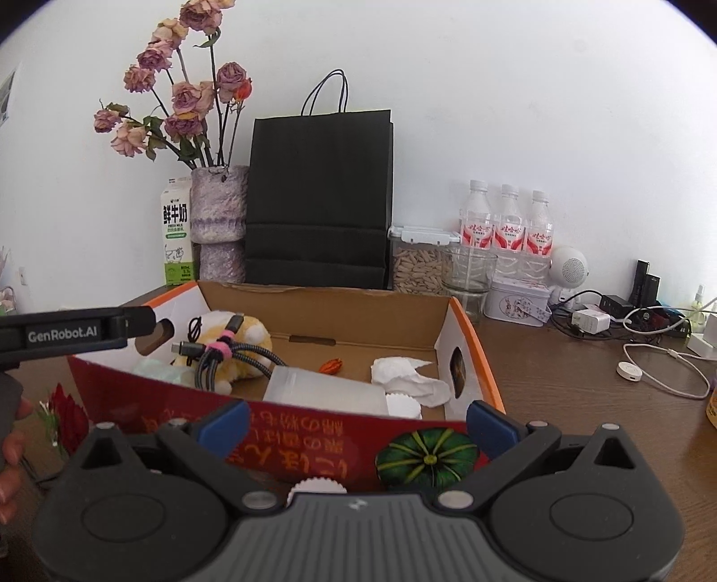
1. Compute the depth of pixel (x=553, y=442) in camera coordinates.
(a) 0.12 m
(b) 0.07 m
b
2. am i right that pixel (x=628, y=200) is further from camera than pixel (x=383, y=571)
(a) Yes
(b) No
a
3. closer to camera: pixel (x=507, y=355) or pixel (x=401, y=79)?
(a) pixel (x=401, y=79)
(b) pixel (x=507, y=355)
b
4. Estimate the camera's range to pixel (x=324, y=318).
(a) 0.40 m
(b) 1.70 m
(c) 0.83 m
a
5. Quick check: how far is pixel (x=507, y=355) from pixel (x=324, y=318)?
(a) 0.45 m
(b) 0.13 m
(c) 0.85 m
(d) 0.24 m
d
